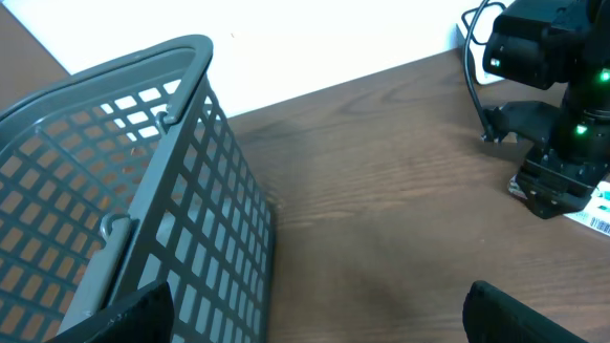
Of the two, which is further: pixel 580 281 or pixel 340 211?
pixel 340 211

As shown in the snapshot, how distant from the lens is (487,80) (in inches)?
21.99

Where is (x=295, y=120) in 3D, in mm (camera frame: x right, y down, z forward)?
(-19, -103, 689)

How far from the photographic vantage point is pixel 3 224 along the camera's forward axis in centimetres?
35.8

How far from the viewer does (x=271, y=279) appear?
456mm

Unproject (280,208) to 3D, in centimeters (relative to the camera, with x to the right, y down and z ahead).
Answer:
(-3.8, 5.8, 54.2)

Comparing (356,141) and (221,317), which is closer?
(221,317)

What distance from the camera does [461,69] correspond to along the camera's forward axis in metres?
0.61

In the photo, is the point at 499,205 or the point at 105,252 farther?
the point at 499,205

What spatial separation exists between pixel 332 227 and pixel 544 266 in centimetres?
25.5

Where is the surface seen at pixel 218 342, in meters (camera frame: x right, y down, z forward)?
(-0.070, 0.140, 0.277)

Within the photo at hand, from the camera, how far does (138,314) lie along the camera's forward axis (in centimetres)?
7.9

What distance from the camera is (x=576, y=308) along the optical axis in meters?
0.32

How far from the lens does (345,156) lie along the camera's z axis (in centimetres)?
56.9

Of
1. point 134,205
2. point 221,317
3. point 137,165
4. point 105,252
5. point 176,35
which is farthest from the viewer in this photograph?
point 176,35

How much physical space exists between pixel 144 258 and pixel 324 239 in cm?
30.1

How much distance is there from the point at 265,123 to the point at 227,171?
1.228ft

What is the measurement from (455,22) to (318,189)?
41.4cm

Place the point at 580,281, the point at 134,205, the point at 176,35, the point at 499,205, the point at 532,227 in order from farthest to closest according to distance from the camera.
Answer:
the point at 176,35 > the point at 499,205 > the point at 532,227 > the point at 580,281 > the point at 134,205

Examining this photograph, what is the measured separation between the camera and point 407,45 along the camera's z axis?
66.4 cm

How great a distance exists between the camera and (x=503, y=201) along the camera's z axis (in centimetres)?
41.6

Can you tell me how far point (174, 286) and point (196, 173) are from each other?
0.09 meters

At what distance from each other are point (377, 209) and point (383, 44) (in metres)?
0.36
